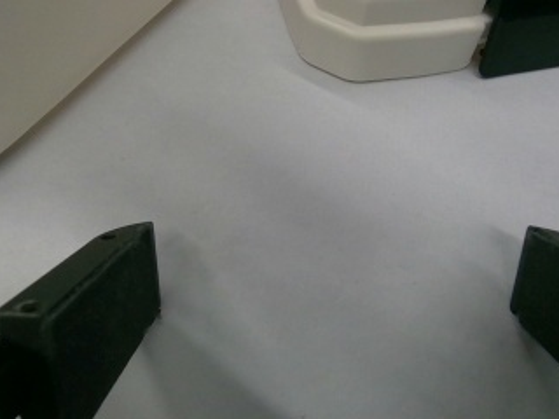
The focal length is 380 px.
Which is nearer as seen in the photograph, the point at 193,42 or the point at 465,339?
the point at 465,339

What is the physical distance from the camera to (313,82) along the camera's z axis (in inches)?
5.28

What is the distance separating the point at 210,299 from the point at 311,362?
0.03 m

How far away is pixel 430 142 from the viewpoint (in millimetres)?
121

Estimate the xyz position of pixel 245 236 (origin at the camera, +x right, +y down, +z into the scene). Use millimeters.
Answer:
(-10, 8, 109)

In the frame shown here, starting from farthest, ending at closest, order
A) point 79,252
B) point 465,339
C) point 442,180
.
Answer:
point 442,180 → point 465,339 → point 79,252

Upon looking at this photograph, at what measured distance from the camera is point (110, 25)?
5.07 inches

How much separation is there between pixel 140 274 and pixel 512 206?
0.338 feet

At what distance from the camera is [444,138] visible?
0.398ft

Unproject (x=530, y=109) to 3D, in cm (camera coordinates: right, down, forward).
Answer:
(8.6, -3.4, 12.5)

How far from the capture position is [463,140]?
0.12 metres

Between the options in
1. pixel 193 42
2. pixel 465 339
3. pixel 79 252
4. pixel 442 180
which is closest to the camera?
pixel 79 252

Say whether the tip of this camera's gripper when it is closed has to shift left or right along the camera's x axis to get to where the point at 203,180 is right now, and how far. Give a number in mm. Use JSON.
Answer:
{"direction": "left", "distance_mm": 37}

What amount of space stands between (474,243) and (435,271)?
1.5 cm

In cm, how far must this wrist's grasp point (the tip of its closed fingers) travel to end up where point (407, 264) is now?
2.5

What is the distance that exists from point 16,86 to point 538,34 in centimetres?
16.5

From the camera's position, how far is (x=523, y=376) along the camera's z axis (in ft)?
0.28

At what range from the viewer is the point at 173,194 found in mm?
116

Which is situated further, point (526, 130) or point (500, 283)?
point (526, 130)

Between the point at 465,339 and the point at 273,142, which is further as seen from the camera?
the point at 273,142

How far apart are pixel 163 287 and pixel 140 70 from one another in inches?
3.29

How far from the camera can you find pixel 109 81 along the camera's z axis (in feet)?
0.45

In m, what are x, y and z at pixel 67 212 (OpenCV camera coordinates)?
(-0.063, 0.001, 0.115)

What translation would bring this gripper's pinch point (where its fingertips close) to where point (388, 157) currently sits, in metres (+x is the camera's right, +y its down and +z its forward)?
(0.021, -0.023, 0.007)

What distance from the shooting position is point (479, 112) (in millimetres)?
125

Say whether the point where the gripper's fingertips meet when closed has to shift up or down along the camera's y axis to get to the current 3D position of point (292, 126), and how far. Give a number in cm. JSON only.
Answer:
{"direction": "up", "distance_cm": 3.4}
